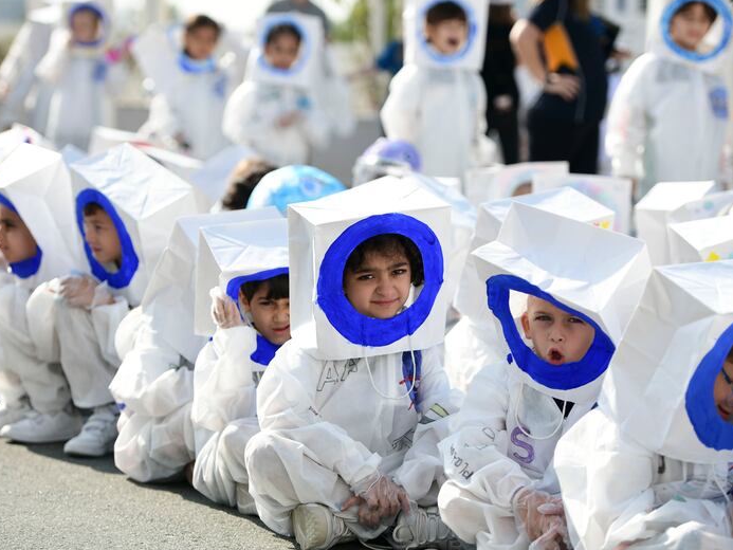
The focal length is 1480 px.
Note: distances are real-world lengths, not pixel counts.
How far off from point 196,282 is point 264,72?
16.7ft

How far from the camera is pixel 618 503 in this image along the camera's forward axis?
3521mm

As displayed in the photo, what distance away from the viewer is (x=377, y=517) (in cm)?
417

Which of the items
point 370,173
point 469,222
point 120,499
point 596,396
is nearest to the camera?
point 596,396

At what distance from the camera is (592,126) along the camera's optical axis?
8389 millimetres

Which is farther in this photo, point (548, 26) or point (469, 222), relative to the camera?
point (548, 26)

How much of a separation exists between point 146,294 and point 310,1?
6662 millimetres

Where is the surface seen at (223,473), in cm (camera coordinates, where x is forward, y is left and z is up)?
(456, 44, -61)

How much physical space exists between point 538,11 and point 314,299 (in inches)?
172

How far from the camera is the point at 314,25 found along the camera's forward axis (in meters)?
9.78

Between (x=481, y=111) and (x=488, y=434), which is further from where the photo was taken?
(x=481, y=111)

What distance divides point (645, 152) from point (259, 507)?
159 inches

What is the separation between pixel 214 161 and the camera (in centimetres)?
677

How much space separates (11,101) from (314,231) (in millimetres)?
8756

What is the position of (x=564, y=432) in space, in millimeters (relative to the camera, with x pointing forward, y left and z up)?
(4011, -537, -426)

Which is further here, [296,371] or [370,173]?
[370,173]

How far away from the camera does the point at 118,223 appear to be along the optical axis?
5.37m

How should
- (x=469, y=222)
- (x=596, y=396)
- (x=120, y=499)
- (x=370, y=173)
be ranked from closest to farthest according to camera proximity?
(x=596, y=396)
(x=120, y=499)
(x=469, y=222)
(x=370, y=173)

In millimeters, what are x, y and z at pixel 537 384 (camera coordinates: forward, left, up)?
(3983, -462, -295)

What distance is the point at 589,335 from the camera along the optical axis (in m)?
3.94

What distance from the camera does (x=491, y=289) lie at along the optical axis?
408cm

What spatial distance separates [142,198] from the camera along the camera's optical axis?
5.39 meters

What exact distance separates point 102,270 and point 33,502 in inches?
46.0
